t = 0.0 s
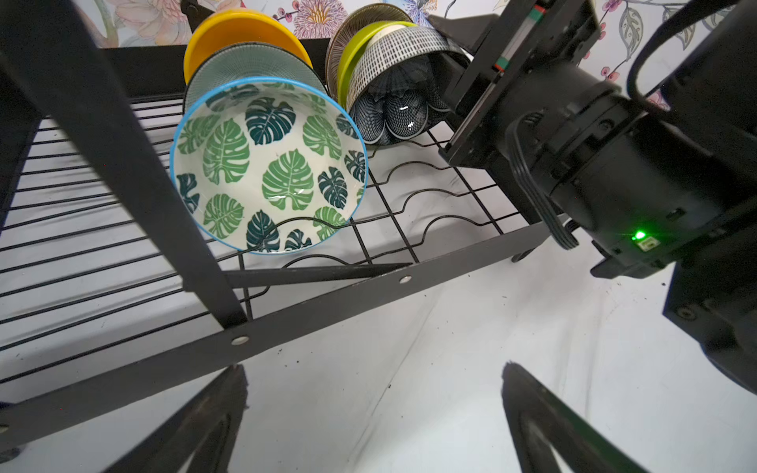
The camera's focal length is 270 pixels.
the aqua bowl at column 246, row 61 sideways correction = left by 8.5 centimeters
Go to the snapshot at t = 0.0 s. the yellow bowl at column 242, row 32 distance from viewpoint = 21.4 centimeters
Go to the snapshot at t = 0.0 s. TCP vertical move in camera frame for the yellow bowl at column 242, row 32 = up
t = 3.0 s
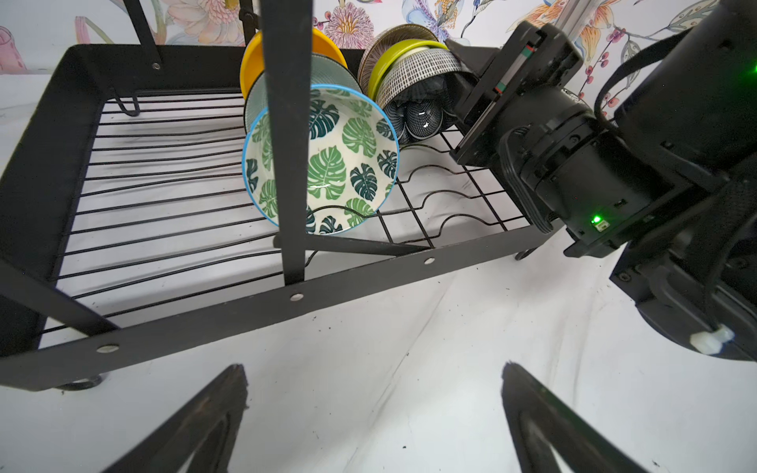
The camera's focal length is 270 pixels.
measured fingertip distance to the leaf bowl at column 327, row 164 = 20.1 centimeters
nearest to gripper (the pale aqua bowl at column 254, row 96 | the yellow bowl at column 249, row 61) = the pale aqua bowl
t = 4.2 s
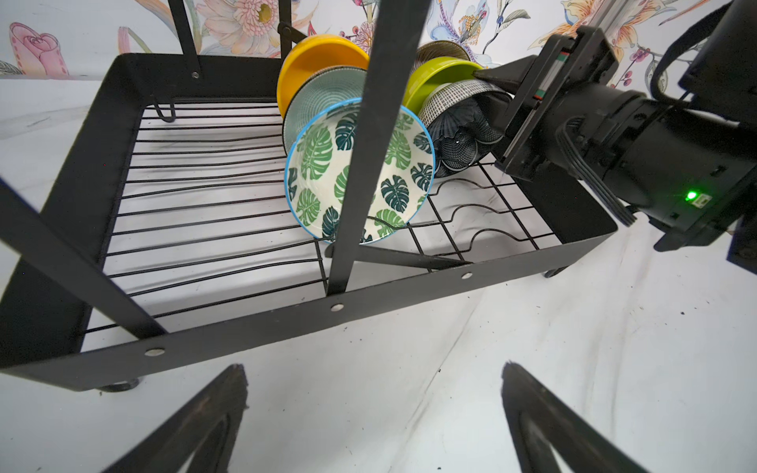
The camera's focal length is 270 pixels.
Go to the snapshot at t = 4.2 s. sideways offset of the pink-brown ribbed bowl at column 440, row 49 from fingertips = right by 7.7 centimeters
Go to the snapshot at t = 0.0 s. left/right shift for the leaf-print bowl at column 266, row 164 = left by 8.4 centimeters
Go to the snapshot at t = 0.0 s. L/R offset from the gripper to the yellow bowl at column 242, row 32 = left by 10.4 centimeters
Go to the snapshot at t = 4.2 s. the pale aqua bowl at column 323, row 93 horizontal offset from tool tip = left by 3.9 centimeters
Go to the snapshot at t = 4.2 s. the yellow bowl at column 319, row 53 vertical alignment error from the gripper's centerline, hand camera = up by 11.4 centimeters
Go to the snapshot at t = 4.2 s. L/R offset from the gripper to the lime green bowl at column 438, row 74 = right by 6.8 centimeters
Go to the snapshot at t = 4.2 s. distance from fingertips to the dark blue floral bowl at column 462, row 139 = 30.6 centimeters
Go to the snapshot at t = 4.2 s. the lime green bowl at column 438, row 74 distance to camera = 26.9 centimeters
